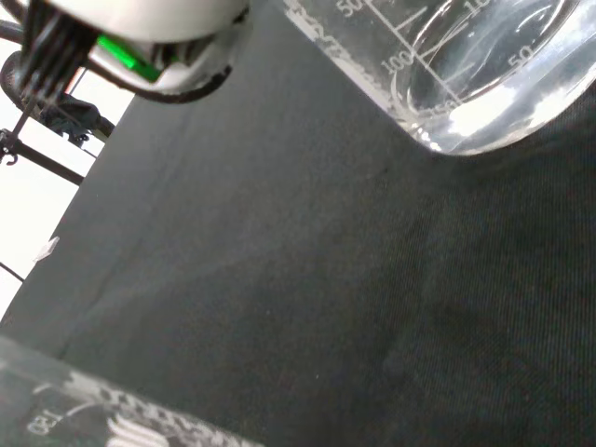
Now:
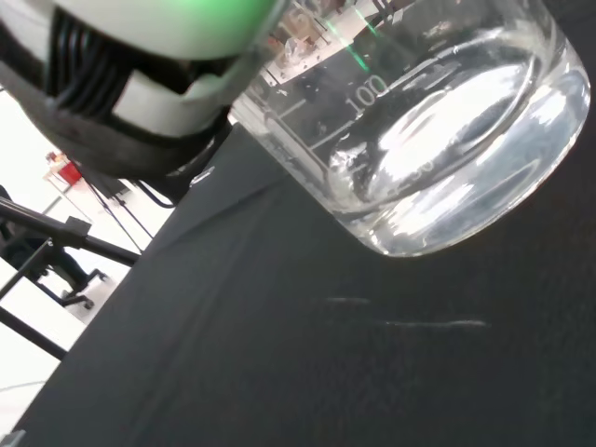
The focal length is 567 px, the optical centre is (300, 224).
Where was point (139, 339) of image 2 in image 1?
[149, 134]
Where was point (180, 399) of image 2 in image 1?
[187, 167]
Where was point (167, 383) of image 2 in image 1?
[175, 158]
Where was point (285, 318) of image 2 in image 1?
[286, 60]
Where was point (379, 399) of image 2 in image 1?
hidden
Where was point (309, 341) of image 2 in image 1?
[310, 70]
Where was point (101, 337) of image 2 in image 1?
[118, 145]
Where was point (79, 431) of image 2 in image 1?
[101, 222]
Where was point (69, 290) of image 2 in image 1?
hidden
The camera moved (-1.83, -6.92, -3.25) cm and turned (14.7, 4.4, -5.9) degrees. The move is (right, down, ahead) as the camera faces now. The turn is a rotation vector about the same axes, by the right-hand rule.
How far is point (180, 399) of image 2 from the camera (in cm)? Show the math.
In image 1: (187, 167)
Lens distortion: small
Corrected for the turn = (187, 167) rotated by (-14.7, -4.4, 5.9) degrees = (139, 300)
Parallax in y = 300 - 399 = -99 px
Pixels from centre = 300 - 224 = 76 px
Depth = (focal length × move down - pixels from centre × move ahead) / parallax = (567 × (-6.92) - 76 × (-3.25)) / (-99) = (-3923.64 - (-247)) / (-99) = -3676.64 / (-99) = 37.1 cm
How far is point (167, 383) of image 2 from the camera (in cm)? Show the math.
In image 1: (175, 158)
Lens distortion: small
Corrected for the turn = (175, 158) rotated by (-14.7, -4.4, 5.9) degrees = (128, 289)
Parallax in y = 289 - 383 = -94 px
Pixels from centre = 289 - 224 = 65 px
Depth = (focal length × move down - pixels from centre × move ahead) / parallax = (567 × (-6.92) - 65 × (-3.25)) / (-94) = (-3923.64 - (-211.25)) / (-94) = -3712.39 / (-94) = 39.5 cm
